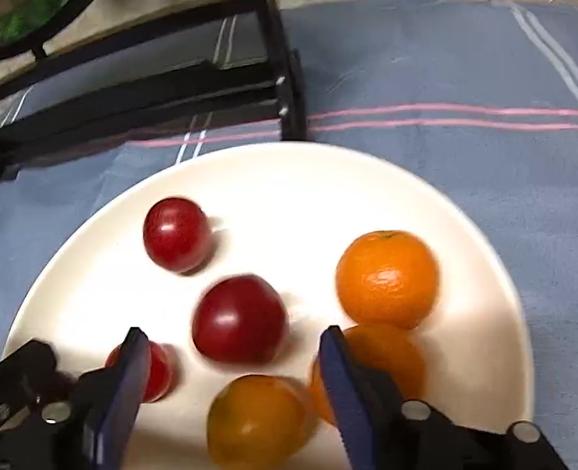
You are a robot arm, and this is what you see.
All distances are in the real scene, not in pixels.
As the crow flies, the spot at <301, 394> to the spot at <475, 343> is 78 mm.
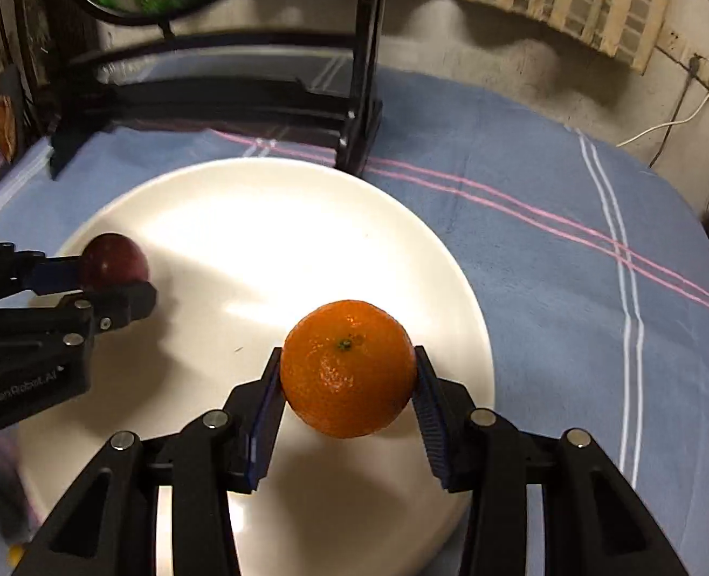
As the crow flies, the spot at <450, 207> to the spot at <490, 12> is 700 mm.
